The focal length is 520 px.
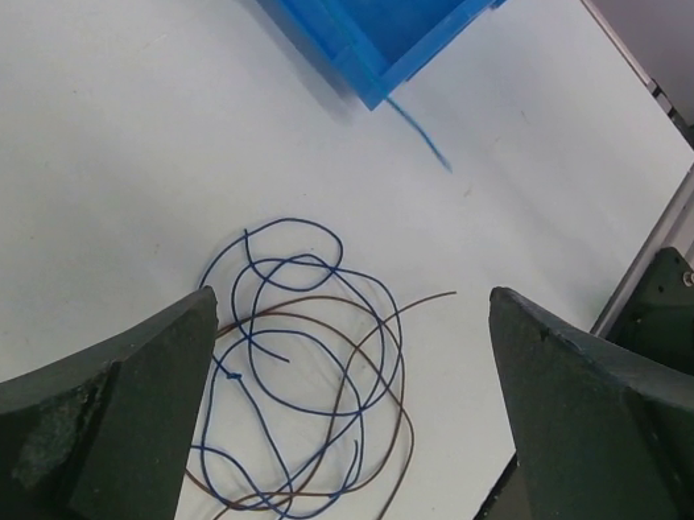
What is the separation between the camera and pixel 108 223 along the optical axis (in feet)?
1.013

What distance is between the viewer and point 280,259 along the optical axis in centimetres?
34.3

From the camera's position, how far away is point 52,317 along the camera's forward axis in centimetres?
29.0

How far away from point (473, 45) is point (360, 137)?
6.00 inches

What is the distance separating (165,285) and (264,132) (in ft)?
0.406

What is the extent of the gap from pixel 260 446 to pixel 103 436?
25.0 centimetres

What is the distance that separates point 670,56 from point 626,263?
27.5cm

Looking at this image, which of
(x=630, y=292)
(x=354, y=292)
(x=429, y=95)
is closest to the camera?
(x=354, y=292)

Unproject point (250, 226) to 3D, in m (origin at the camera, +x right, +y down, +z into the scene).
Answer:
(-0.064, -0.022, 0.342)

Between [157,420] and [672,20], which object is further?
[672,20]

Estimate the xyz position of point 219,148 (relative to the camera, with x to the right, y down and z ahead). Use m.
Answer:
(-0.085, -0.074, 0.342)

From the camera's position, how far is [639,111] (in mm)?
519

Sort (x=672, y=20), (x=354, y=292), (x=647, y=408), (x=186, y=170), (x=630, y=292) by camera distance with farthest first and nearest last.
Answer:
(x=672, y=20), (x=630, y=292), (x=354, y=292), (x=186, y=170), (x=647, y=408)

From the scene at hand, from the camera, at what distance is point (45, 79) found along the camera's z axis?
12.13 inches

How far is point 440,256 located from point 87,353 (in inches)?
12.54

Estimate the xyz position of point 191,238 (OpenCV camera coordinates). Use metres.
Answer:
(-0.098, -0.014, 0.326)

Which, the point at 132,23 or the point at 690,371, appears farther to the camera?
the point at 690,371

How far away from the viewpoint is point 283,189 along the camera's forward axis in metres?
0.355

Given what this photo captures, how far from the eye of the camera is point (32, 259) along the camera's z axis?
291 mm

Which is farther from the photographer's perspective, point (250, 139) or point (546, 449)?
point (250, 139)

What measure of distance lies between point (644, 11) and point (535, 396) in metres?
0.605

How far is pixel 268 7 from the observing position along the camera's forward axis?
0.374m

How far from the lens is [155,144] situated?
12.87 inches
